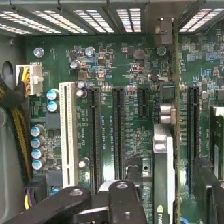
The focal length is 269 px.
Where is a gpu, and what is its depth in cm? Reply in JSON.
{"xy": [164, 180], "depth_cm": 15.2}
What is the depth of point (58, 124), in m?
0.217
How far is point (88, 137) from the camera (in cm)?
22.4
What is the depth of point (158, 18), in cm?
14.9
